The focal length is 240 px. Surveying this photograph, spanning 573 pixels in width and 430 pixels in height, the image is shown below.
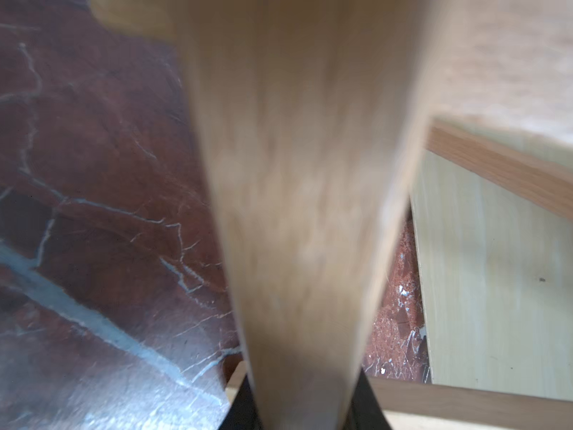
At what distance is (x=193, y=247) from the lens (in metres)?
0.13

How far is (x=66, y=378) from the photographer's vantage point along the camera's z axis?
103mm

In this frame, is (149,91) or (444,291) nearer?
(149,91)

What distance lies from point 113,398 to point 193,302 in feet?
0.15

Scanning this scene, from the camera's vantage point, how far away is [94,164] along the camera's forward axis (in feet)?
0.35

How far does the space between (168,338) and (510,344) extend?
9.45 inches

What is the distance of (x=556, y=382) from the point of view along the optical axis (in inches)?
6.07

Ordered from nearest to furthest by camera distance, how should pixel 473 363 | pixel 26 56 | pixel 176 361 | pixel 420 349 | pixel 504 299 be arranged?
pixel 26 56 < pixel 176 361 < pixel 504 299 < pixel 473 363 < pixel 420 349

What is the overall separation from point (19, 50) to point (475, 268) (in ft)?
0.94

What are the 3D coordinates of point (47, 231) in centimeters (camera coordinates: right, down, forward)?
(-9.2, 0.6, 9.9)

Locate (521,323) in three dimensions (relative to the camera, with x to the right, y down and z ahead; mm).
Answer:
(174, 75, 167)

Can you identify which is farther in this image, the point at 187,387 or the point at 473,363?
the point at 473,363

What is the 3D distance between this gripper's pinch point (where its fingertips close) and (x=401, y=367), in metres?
0.20

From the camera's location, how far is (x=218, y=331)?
13.6cm

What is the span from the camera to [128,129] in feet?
0.37

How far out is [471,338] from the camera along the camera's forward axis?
7.91 inches

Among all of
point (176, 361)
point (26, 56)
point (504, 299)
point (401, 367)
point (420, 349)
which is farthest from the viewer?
point (420, 349)

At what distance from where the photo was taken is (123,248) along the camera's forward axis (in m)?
0.11

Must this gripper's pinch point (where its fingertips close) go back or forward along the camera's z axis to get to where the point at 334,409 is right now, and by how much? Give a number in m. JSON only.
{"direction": "back", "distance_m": 0.034}

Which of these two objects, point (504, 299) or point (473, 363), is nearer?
point (504, 299)

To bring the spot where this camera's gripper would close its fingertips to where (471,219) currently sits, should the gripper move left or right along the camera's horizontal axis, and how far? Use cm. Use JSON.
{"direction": "right", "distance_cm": 14.1}

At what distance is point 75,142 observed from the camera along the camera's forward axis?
103 mm

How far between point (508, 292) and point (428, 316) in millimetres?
92

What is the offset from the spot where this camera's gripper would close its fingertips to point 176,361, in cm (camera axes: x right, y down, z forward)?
(-6.1, 1.8, 2.9)

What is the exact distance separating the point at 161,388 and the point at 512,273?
0.775 feet

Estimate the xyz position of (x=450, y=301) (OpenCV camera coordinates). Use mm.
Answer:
(150, 74, 211)

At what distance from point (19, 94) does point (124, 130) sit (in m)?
0.03
